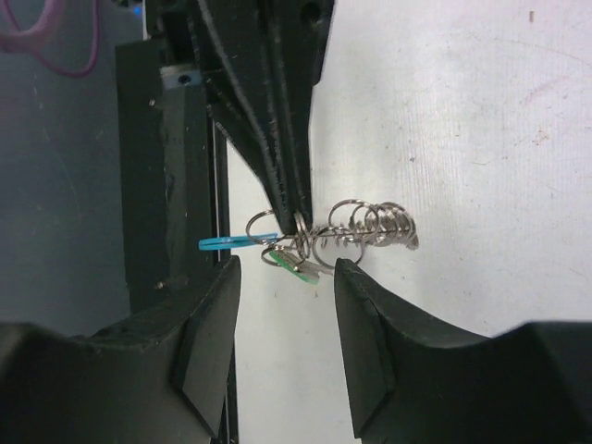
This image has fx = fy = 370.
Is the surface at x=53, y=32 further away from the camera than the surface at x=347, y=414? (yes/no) yes
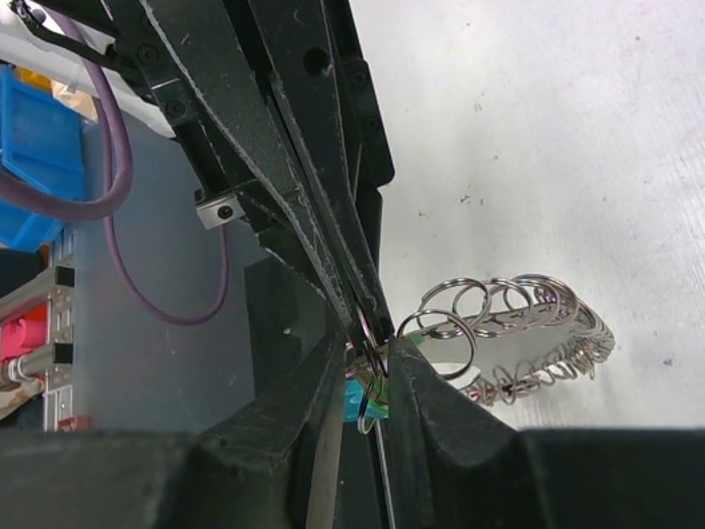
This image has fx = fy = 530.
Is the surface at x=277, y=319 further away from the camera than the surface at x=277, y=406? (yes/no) yes
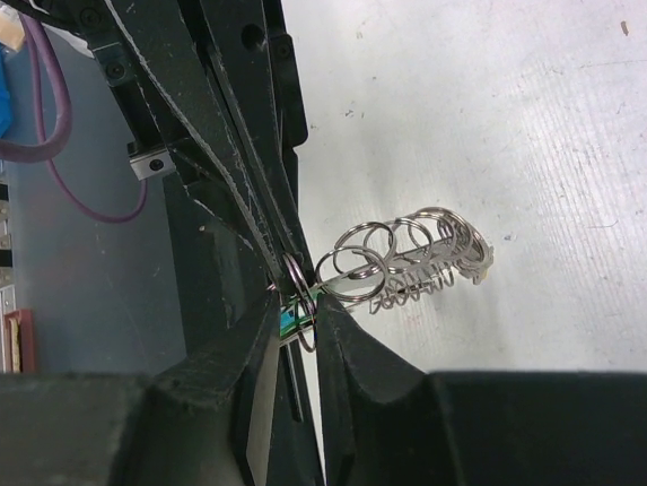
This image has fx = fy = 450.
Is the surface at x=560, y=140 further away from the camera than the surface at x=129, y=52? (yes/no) yes
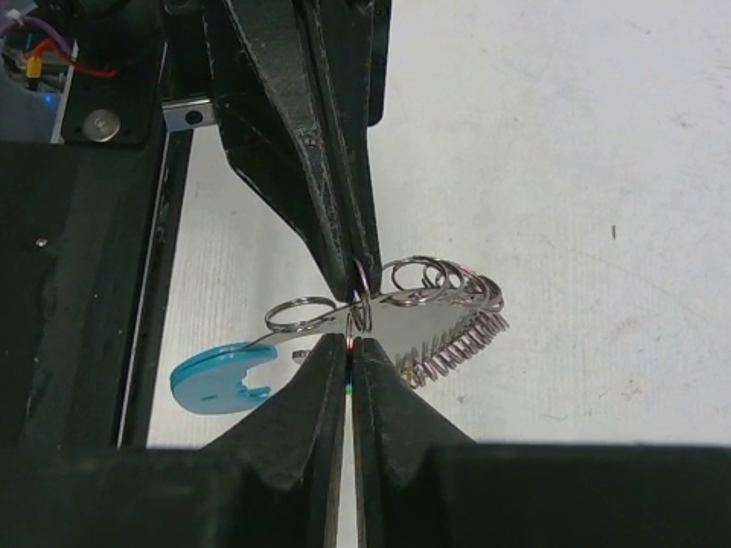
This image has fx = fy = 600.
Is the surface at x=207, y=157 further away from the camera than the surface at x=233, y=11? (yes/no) yes
